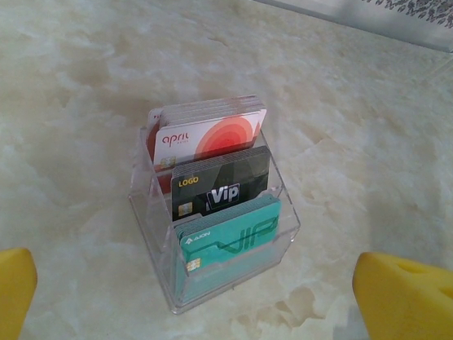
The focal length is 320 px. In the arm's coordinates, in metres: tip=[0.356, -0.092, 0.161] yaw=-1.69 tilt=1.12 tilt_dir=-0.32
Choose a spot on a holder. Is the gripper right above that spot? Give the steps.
Holder: at (186, 289)
Where the gripper would land: (107, 327)
Offset right in the picture ≈ 0.045 m
Offset up in the picture ≈ 0.021 m
Picture right, in the arm's axes = (cos(yaw), sin(yaw)) = (cos(-1.69), sin(-1.69)) = (-0.119, -0.993)
Picture up, in the arm's axes = (-sin(yaw), cos(yaw)) = (0.993, -0.119)
Move = offset right · picture right + offset up · picture up = 0.045 · (-0.119, -0.993) + 0.021 · (0.993, -0.119) = (0.015, -0.047) m
New position = tip + move = (0.356, -0.092) + (0.015, -0.047) = (0.371, -0.139) m
Length of the move = √(0.015² + (-0.047)²) = 0.049 m
Lined up (within 0.02 m)? 0.049 ≥ 0.02, so no
